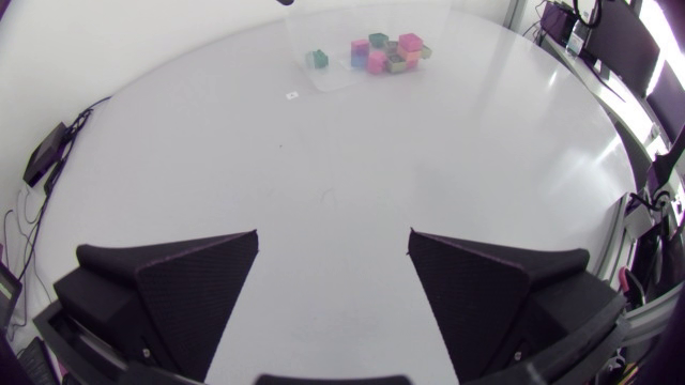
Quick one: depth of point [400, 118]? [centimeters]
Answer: 33.8 cm
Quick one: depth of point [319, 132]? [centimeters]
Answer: 32.5 cm
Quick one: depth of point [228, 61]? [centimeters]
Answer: 46.0 cm
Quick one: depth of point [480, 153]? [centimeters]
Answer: 29.9 cm
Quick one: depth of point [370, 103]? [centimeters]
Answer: 35.7 cm
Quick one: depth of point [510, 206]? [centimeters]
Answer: 24.9 cm
